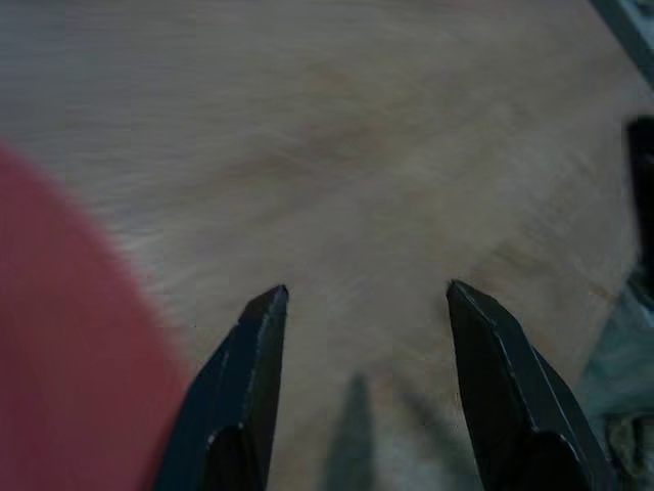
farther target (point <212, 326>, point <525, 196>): Point <525, 196>.
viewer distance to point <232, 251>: 12.7 cm.
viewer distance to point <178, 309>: 11.4 cm.
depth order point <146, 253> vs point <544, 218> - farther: Point <544, 218>.
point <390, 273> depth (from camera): 15.7 cm.
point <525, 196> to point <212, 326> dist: 18.9 cm.
